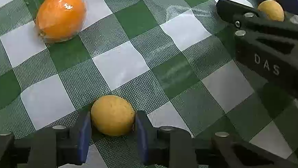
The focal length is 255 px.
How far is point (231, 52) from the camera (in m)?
0.182
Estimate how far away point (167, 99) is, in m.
0.169
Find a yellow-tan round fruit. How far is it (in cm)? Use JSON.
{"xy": [112, 116], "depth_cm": 14.5}
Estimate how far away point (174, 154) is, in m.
0.081
